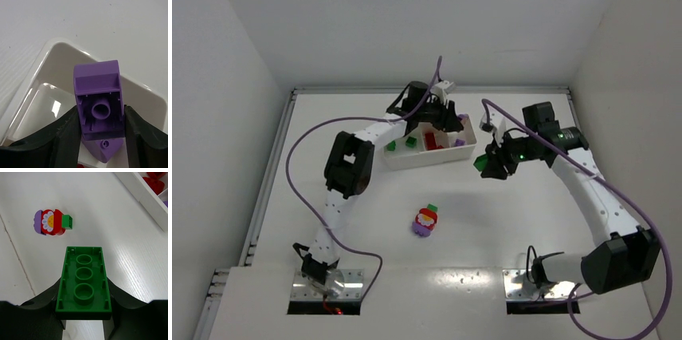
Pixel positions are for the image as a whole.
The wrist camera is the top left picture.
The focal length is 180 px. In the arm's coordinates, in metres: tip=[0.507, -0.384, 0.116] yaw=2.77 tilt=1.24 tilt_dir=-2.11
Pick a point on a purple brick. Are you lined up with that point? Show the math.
Purple brick: pixel (97, 80)
Going straight down, the gripper lands at: (102, 109)
Gap right in the image ≈ -0.016 m
Gap up in the image ≈ 0.013 m
Image right, in the arm's axes = (cos(yaw), sin(yaw)) = (cos(2.77), sin(2.77)) = (-0.932, 0.363)
Image up, in the arm's axes = (-sin(yaw), cos(yaw)) = (-0.363, -0.932)
Move = gap right × image right + gap up × image up = -0.016 × (-0.932, 0.363) + 0.013 × (-0.363, -0.932) = (0.010, -0.018) m
Goal = tip + move = (0.507, -0.384) + (0.010, -0.018) = (0.517, -0.402) m
Distance to move = √(0.010² + (-0.018)²) = 0.021 m
Lined up (within 0.02 m)? 0.021 ≥ 0.02, so no
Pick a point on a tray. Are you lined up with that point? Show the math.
Tray: pixel (143, 88)
Going straight down, the gripper lands at: (102, 109)
Gap right in the image ≈ 0.048 m
Gap up in the image ≈ 0.027 m
Image right, in the arm's axes = (cos(yaw), sin(yaw)) = (cos(2.77), sin(2.77)) = (-0.932, 0.363)
Image up, in the arm's axes = (-sin(yaw), cos(yaw)) = (-0.363, -0.932)
Move = gap right × image right + gap up × image up = 0.048 × (-0.932, 0.363) + 0.027 × (-0.363, -0.932) = (-0.055, -0.008) m
Goal = tip + move = (0.507, -0.384) + (-0.055, -0.008) = (0.452, -0.392) m
Distance to move = √((-0.055)² + (-0.008)²) = 0.056 m
Lined up (within 0.02 m)? 0.056 ≥ 0.02, so no
